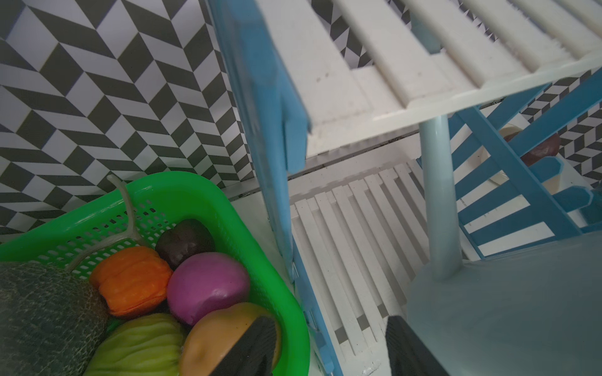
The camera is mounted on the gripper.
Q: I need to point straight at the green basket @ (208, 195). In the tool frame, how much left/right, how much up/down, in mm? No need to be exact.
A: left 116 mm; down 25 mm
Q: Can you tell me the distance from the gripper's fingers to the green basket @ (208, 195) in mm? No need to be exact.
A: 194 mm
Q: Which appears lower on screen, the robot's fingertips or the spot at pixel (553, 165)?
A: the robot's fingertips
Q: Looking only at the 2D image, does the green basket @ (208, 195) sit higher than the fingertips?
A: yes
